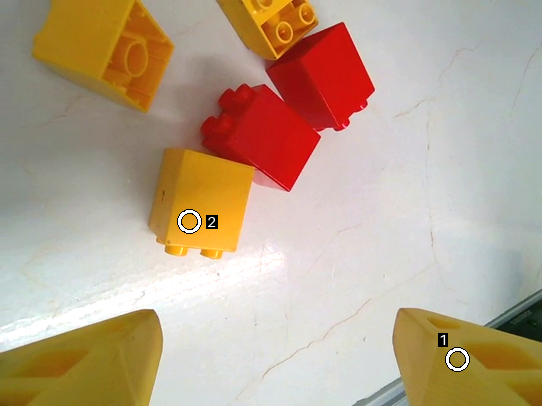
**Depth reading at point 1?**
about 6.4 cm

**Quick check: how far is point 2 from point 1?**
about 10.0 cm

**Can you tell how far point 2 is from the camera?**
about 13.2 cm

